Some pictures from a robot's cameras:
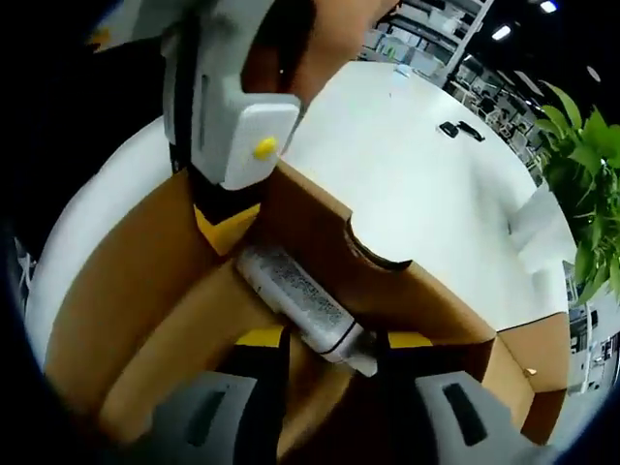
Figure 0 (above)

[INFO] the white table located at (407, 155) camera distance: 274 mm
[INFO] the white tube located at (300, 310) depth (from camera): 113 mm
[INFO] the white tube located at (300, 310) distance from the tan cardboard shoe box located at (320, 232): 52 mm
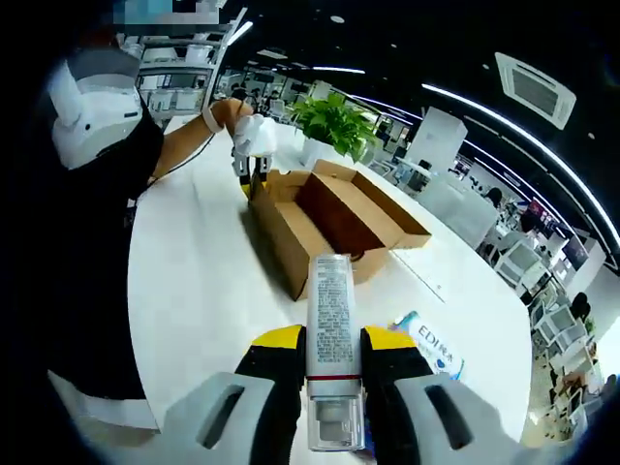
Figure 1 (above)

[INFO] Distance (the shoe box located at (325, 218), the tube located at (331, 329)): 383 mm
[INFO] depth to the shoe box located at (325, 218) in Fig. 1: 473 mm
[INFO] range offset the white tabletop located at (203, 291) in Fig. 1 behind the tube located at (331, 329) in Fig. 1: 150 mm
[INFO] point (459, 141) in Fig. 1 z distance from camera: 3948 mm
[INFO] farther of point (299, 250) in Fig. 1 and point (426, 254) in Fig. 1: Point (426, 254) in Fig. 1
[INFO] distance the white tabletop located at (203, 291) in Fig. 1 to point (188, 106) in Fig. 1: 2628 mm
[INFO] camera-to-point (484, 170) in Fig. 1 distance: 3971 mm
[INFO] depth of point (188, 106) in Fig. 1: 1688 mm
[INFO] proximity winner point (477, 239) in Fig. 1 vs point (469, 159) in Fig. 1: Point (477, 239) in Fig. 1
